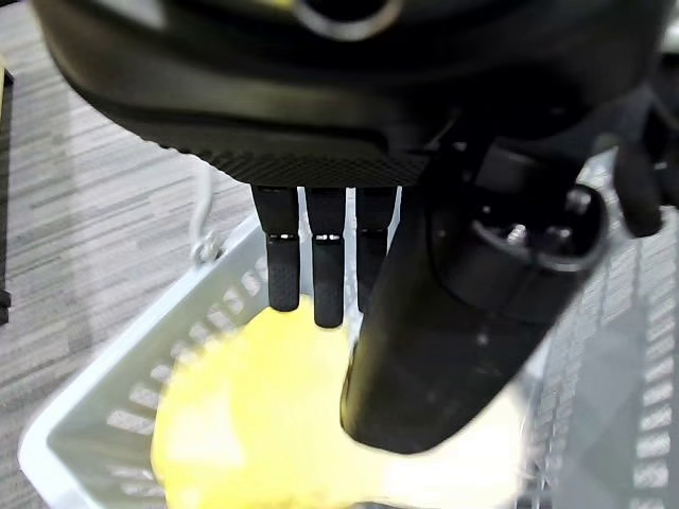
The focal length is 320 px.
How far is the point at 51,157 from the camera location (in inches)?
39.71

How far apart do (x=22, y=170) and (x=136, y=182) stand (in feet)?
1.281

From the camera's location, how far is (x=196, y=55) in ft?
0.139

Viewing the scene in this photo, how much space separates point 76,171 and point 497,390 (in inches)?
50.58

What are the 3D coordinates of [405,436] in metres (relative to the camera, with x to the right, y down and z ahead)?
(0.013, 0.044, 0.083)

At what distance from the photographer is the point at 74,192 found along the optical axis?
0.928m

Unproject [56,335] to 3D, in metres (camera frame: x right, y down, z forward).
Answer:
(-0.650, 0.152, 0.712)

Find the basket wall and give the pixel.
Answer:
[101,425]

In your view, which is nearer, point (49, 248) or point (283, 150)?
point (283, 150)

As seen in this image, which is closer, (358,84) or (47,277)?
(358,84)

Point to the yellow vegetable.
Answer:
(256, 415)

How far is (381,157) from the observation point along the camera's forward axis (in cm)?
6.2

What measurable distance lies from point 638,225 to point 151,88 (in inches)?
5.08

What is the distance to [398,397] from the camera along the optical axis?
0.075m

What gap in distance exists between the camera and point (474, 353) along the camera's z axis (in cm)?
6.2

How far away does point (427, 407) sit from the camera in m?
0.076

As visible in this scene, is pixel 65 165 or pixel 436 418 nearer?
pixel 436 418

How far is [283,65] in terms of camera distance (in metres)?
0.043

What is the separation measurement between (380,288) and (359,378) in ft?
0.084
